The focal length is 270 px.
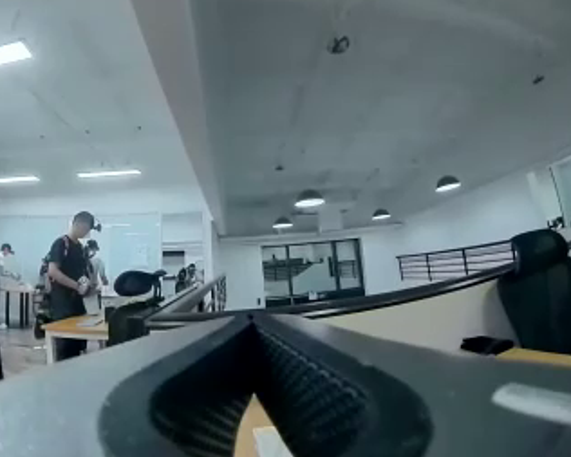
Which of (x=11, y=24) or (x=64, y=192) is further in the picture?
(x=64, y=192)

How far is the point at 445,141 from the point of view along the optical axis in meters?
5.436

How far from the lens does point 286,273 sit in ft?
22.664

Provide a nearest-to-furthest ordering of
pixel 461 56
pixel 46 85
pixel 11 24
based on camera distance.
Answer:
pixel 11 24, pixel 46 85, pixel 461 56

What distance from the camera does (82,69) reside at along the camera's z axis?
2.450 meters

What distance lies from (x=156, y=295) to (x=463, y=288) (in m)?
1.429

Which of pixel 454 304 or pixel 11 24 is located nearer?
pixel 454 304

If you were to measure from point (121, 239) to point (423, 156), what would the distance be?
22.281 ft

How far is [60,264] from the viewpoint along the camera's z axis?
6.121 ft

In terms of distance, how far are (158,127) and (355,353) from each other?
4.880 meters

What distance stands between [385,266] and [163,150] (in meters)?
6.146

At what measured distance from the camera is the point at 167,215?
17.038 feet

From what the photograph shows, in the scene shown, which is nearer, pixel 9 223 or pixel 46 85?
pixel 46 85

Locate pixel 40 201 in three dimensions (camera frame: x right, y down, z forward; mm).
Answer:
(-5033, -393, 4323)

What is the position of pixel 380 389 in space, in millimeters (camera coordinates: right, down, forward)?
(25, 42, 68)

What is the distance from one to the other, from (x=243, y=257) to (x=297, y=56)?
5087 mm

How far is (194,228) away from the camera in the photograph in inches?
209.40

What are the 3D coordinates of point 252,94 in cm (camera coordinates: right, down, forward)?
(-41.8, -179.1, 336.1)

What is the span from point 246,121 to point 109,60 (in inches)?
84.80

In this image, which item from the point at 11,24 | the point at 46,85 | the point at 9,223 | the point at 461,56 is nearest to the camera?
the point at 11,24

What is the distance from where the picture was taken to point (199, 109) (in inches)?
61.57

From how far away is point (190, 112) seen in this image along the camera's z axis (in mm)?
1582

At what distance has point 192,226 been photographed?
17.442ft
